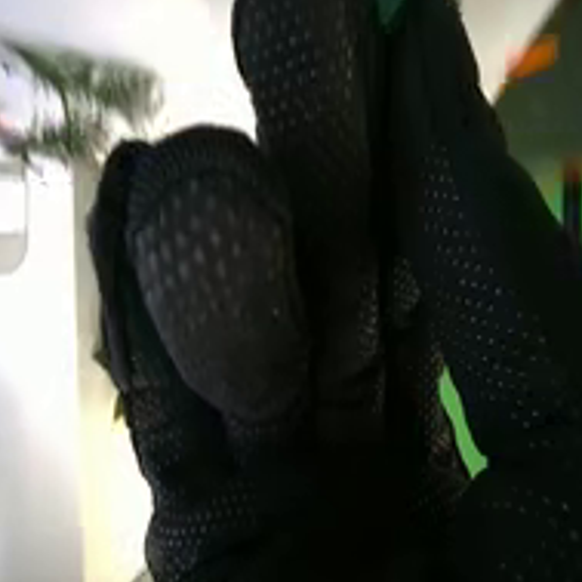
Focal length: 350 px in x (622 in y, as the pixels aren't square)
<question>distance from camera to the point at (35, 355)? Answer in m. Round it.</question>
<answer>2.7 m.</answer>
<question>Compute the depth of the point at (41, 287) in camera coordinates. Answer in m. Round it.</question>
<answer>2.7 m.</answer>
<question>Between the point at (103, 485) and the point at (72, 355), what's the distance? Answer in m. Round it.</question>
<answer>0.6 m.</answer>
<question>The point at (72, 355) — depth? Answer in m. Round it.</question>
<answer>2.7 m.</answer>
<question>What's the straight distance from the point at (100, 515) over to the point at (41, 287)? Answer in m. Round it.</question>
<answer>1.1 m.</answer>
